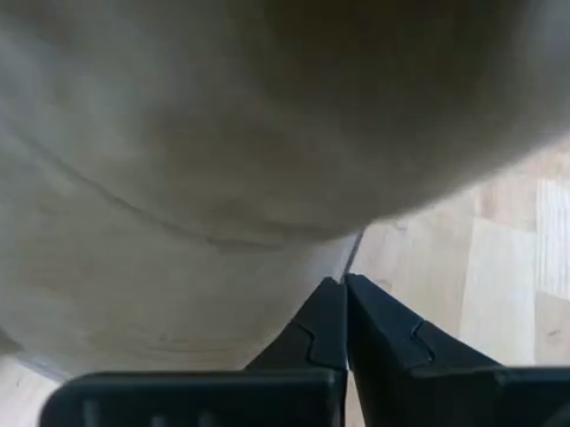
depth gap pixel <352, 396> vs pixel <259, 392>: 18.0 cm.
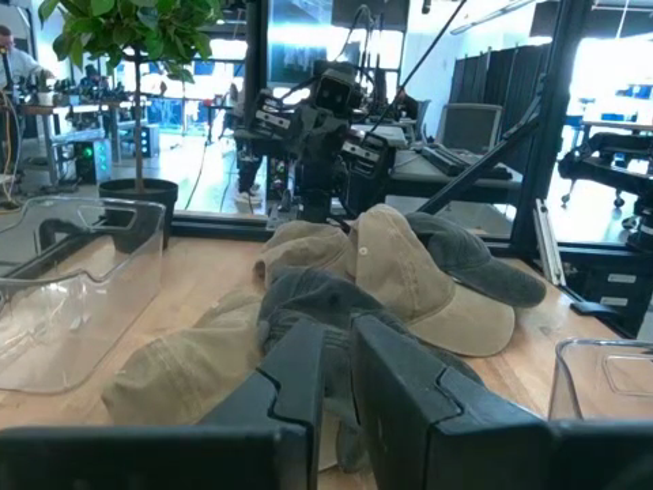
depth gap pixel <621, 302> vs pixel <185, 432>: 78.0 cm.
